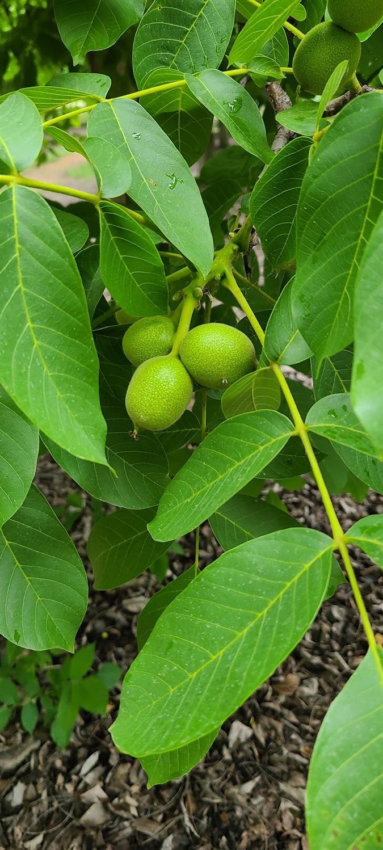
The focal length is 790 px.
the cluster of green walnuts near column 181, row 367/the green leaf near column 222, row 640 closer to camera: the green leaf
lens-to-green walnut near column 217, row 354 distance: 44.1 cm
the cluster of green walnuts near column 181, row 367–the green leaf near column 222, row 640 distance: 16.7 cm
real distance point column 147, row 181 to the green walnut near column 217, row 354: 10.1 cm
